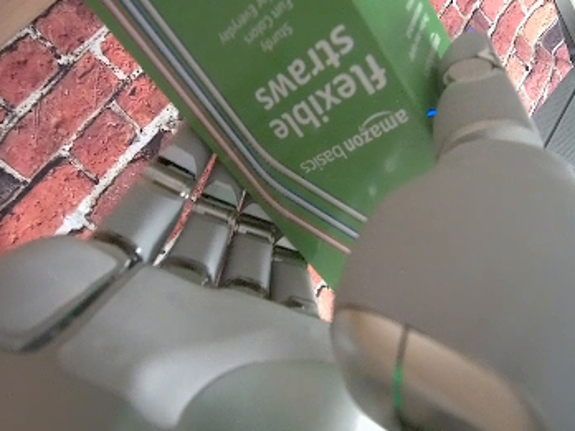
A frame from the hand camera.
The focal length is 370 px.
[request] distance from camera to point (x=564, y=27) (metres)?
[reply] 1.982 m
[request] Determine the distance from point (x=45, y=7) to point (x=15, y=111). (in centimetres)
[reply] 13.7 cm
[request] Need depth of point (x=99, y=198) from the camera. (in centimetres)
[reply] 56.1 cm
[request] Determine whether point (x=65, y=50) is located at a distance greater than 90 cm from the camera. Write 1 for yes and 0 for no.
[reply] 0
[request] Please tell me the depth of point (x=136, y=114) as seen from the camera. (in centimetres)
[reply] 57.0 cm
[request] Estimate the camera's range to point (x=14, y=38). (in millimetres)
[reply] 492 mm
